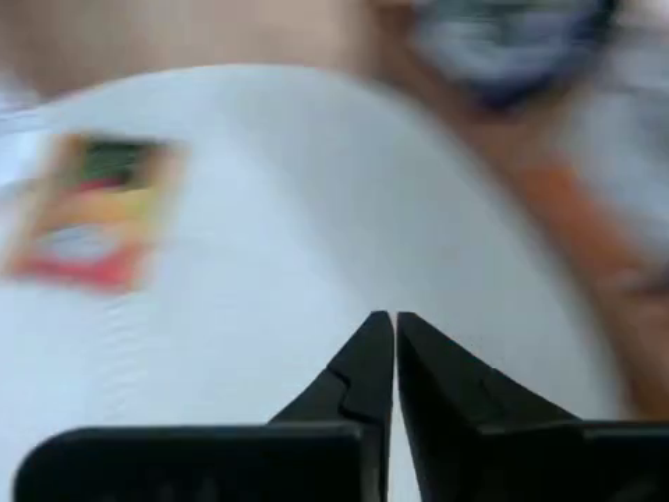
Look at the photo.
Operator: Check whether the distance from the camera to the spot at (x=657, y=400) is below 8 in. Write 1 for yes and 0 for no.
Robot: 1
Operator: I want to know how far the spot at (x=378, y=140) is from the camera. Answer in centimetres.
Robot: around 21 cm
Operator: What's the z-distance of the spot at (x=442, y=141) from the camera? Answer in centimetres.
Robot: around 21 cm
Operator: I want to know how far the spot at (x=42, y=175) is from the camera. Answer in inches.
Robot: around 9 in
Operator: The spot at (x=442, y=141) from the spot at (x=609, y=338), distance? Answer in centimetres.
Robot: around 11 cm
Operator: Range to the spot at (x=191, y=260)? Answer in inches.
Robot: around 8 in
